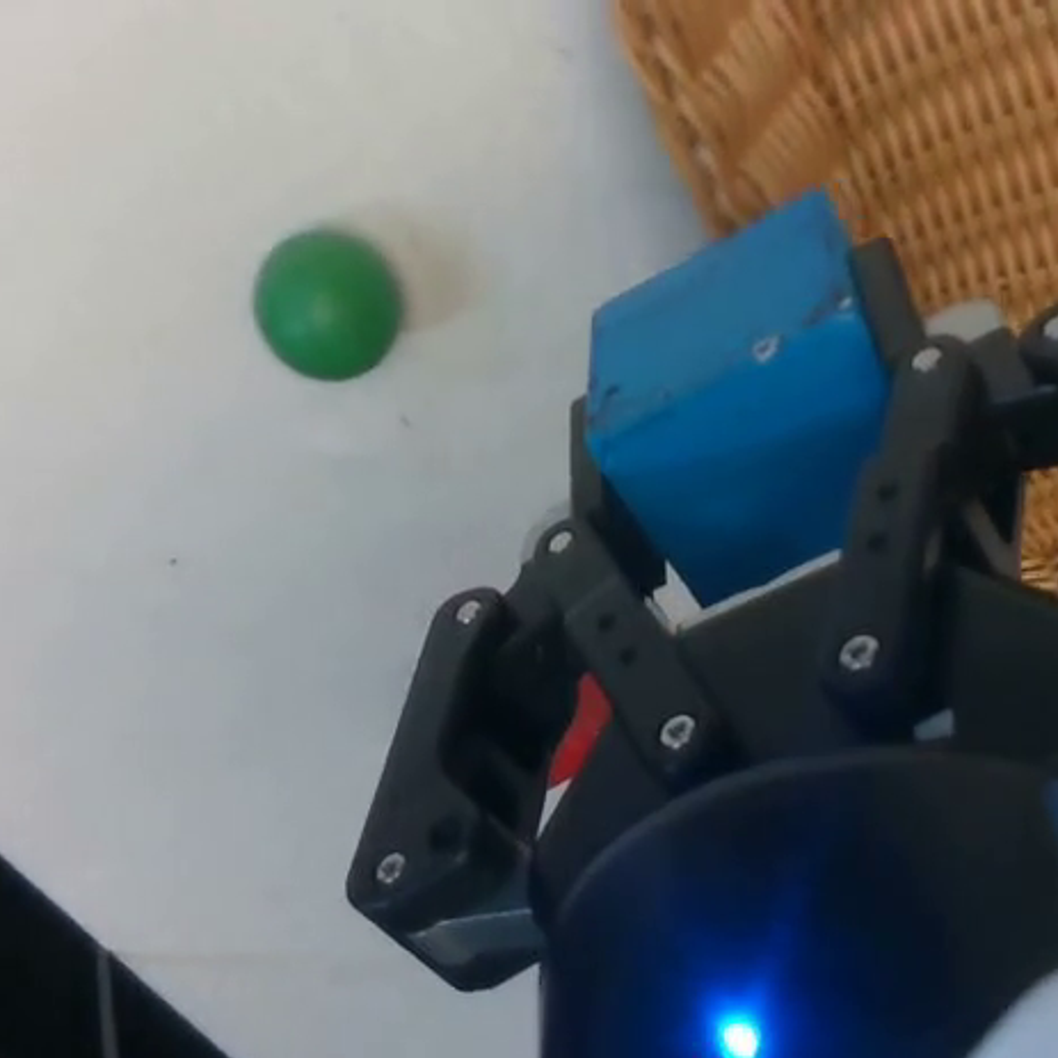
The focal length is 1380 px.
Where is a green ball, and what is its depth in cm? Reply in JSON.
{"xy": [325, 298], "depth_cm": 39.7}
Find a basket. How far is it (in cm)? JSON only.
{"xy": [1043, 154], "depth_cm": 38.0}
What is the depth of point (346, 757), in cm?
58.3
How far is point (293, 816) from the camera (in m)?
0.610
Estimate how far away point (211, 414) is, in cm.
47.1
